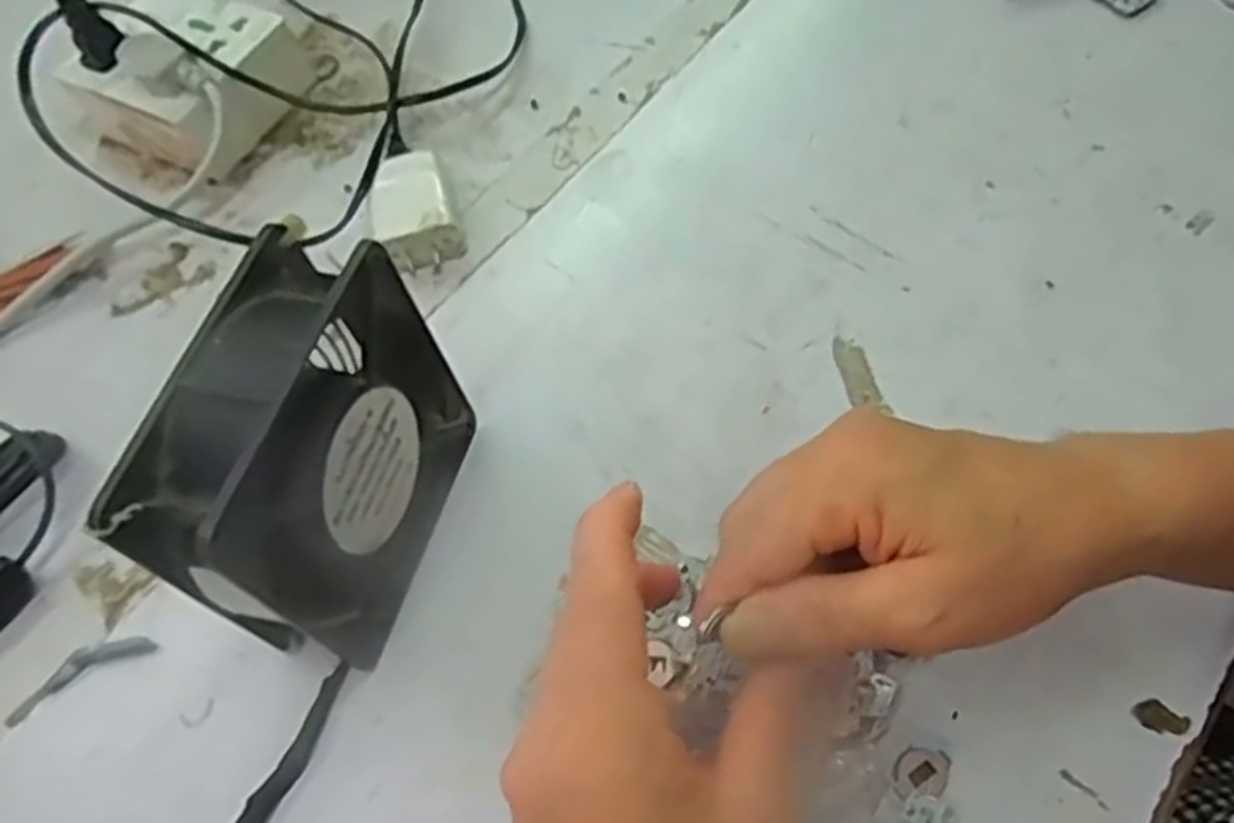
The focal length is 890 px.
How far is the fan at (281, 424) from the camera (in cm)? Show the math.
Edges: (382, 246), (178, 591)
Real span: about 14.6 cm
Span in the image = sqrt((382 - 178)^2 + (591 - 246)^2) = 401 px
Distance = focal length * real span / span in the image = 890 * 14.6 / 401 = 32.4 cm
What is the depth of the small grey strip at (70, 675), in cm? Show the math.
Edges: (5, 723), (156, 644)
Real span: about 6.7 cm
Span in the image = sqrt((156 - 5)^2 + (723 - 644)^2) = 170 px
Distance = focal length * real span / span in the image = 890 * 6.7 / 170 = 35.1 cm
